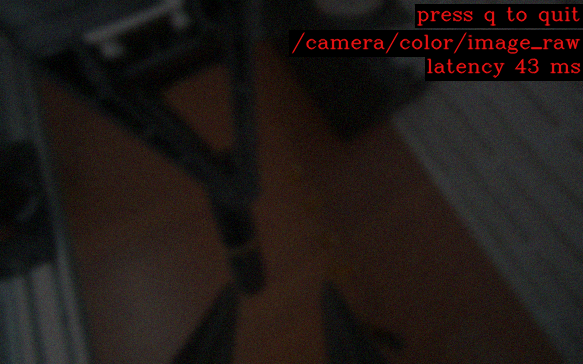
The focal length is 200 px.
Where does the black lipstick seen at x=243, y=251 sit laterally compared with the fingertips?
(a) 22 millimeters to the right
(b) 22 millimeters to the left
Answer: b
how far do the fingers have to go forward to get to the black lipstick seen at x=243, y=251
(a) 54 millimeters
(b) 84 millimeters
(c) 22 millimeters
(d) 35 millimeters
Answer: c
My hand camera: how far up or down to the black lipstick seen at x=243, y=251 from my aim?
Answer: 3 millimeters up
